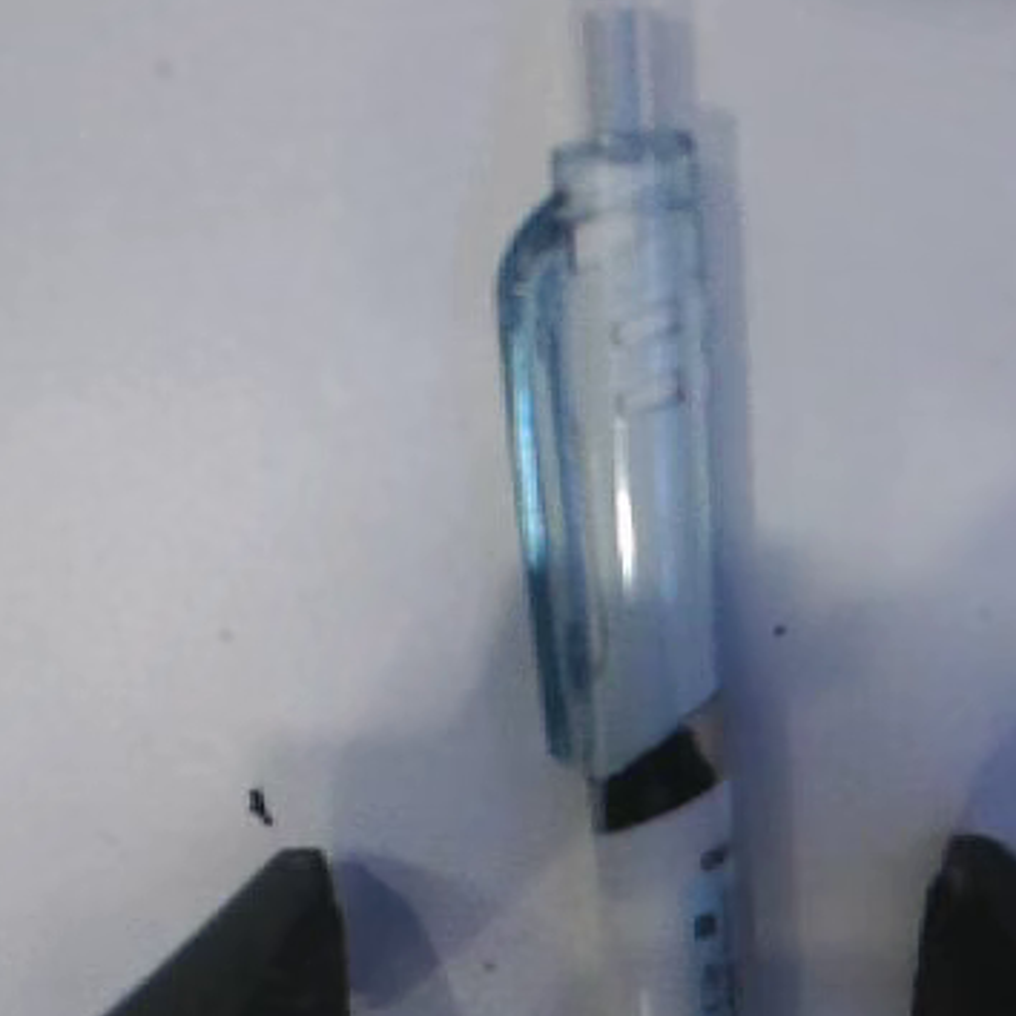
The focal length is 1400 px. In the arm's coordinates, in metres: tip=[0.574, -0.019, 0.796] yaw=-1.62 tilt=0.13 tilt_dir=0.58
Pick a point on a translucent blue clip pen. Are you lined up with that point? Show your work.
Translucent blue clip pen: pixel (638, 615)
Where the gripper would land: (624, 884)
Gap right in the picture ≈ 0.001 m
Gap up in the picture ≈ 0.026 m
Picture right, in the arm's axes = (cos(yaw), sin(yaw)) = (cos(-1.62), sin(-1.62)) = (-0.049, -0.999)
Picture up, in the arm's axes = (-sin(yaw), cos(yaw)) = (0.999, -0.049)
Move = gap right × picture right + gap up × picture up = 0.001 × (-0.049, -0.999) + 0.026 × (0.999, -0.049) = (0.026, -0.002) m
Target = tip + move = (0.574, -0.019) + (0.026, -0.002) = (0.600, -0.021) m
Length of the move = √(0.026² + (-0.002)²) = 0.026 m
Lined up (within 0.02 m)? 0.026 ≥ 0.02, so no
